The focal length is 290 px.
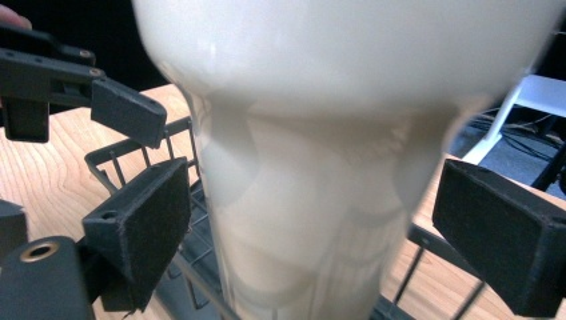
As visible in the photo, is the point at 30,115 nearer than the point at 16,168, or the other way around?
the point at 30,115

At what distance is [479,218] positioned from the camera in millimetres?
74

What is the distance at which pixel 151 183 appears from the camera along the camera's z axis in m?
0.07

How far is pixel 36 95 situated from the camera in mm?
136

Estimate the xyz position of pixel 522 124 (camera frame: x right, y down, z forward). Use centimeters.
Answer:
(133.3, -19.5, 159.9)

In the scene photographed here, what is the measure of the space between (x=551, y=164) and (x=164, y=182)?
3.046ft

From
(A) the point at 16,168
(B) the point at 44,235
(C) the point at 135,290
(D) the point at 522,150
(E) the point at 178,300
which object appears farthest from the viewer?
(D) the point at 522,150

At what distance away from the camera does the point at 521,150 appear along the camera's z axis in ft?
4.98

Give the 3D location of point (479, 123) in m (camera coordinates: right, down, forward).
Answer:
(1.155, -0.213, 1.686)

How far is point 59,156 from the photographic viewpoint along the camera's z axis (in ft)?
1.15

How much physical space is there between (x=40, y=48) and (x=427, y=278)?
299 mm

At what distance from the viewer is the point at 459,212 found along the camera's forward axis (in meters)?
0.08

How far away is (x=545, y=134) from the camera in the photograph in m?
1.57

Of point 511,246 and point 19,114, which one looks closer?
point 511,246

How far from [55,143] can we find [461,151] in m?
1.65

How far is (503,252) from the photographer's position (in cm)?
6.8

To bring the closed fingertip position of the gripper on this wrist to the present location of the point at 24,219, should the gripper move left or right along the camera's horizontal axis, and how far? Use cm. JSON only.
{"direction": "left", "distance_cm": 8.0}

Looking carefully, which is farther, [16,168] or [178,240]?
[16,168]

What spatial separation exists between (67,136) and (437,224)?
45.4 cm

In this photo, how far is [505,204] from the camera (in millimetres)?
67

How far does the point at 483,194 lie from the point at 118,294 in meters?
0.09

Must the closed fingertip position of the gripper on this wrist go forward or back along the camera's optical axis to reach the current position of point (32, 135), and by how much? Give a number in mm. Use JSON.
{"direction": "forward", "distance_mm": 34}

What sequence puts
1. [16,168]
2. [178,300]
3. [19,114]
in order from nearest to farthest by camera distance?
[19,114] < [178,300] < [16,168]

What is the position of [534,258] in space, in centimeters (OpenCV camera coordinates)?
(5.3, 2.1, 6.1)

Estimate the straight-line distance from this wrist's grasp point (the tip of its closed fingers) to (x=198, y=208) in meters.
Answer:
0.16

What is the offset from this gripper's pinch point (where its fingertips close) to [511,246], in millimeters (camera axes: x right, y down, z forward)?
(43, 13, -47)

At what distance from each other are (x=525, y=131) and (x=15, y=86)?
2.11 meters
